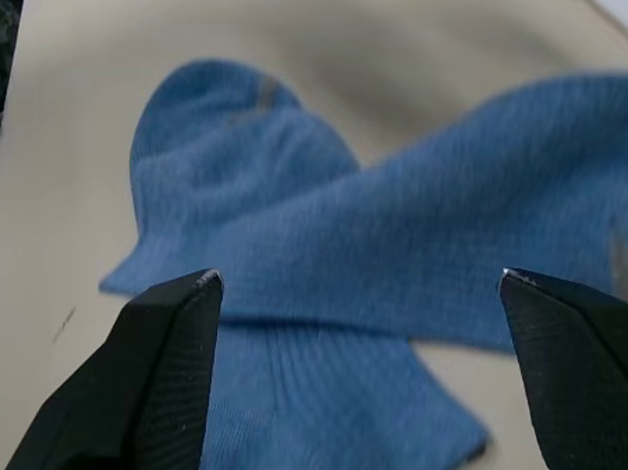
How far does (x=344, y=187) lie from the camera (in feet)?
0.520

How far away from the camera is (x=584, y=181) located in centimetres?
15.2

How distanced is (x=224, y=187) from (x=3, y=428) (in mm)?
109

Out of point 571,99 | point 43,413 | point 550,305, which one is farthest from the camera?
point 571,99

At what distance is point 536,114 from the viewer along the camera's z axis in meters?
0.141

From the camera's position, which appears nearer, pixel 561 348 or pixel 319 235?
pixel 561 348

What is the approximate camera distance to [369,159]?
206 mm

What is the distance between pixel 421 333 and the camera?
0.154 meters

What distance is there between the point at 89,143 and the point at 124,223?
6.2cm

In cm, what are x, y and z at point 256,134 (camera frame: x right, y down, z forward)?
(-2.2, -4.0, 21.4)

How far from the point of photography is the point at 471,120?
0.148m

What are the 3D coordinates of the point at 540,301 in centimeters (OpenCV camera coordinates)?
(3.7, 1.1, 8.7)

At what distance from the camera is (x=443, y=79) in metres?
0.223

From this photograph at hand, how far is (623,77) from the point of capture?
0.136 m

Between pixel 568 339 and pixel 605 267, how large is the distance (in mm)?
86

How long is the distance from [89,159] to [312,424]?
169 millimetres

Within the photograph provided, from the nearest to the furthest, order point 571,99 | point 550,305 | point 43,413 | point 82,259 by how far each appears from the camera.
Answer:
point 43,413 → point 550,305 → point 571,99 → point 82,259

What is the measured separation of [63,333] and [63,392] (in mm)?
142

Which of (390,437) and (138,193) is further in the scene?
(138,193)

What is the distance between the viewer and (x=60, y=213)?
0.758 ft

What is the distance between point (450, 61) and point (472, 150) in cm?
9.9

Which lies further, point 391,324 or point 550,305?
point 391,324

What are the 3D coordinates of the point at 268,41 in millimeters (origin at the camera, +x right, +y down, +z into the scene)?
(-23, -97, 270)
